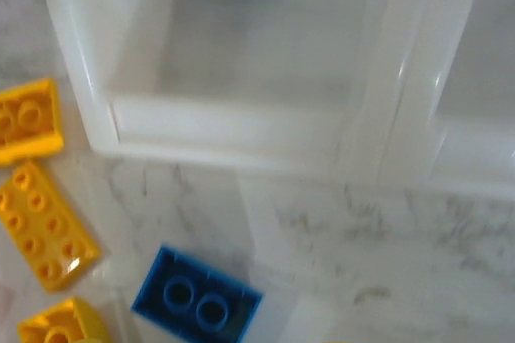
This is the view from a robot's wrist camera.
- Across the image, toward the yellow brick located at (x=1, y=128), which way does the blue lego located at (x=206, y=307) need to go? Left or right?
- Left
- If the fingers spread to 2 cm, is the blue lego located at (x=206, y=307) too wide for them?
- Yep
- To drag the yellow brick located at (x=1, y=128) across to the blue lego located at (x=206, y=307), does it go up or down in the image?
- Down
